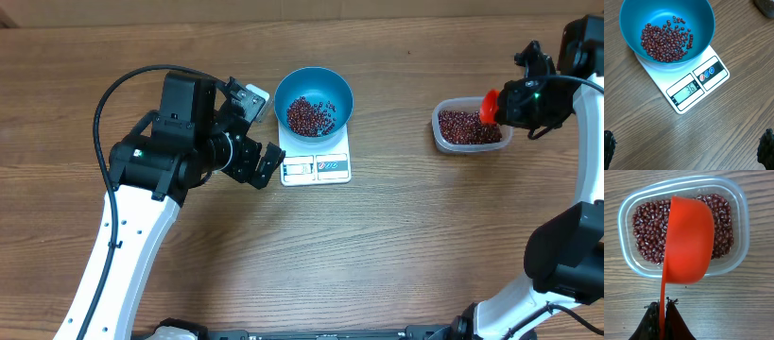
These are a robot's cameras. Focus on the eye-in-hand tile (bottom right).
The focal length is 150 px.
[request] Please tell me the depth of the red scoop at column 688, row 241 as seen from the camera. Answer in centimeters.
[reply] Measured from the camera, the red scoop at column 688, row 241 is 8.4 centimeters away.
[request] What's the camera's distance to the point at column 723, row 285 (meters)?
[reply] From the lens, the point at column 723, row 285 is about 0.271 meters away.
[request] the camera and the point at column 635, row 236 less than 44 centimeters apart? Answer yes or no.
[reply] Yes.
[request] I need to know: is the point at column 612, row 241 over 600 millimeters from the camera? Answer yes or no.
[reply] No.
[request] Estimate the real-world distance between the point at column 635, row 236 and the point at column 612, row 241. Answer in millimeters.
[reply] The distance from the point at column 635, row 236 to the point at column 612, row 241 is 86 millimeters.
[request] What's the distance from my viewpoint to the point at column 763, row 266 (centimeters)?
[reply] The point at column 763, row 266 appears at a camera distance of 26.1 centimeters.
